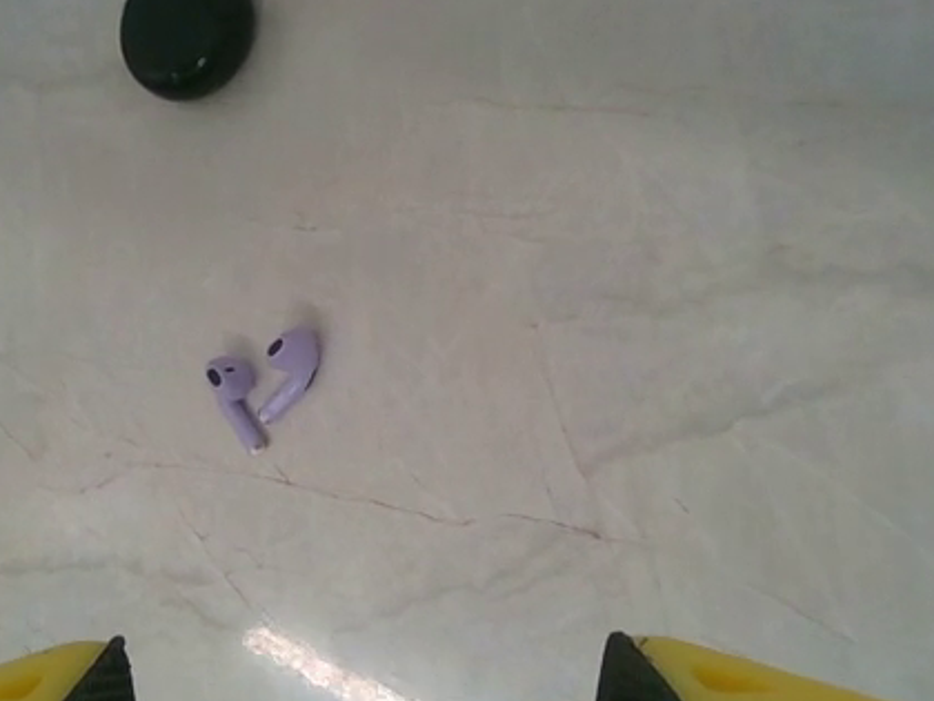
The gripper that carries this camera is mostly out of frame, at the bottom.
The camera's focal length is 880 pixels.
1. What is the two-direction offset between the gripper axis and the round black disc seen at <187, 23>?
Left by 5.5 cm, up by 4.4 cm.
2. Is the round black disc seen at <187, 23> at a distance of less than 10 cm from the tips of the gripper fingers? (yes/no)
No.
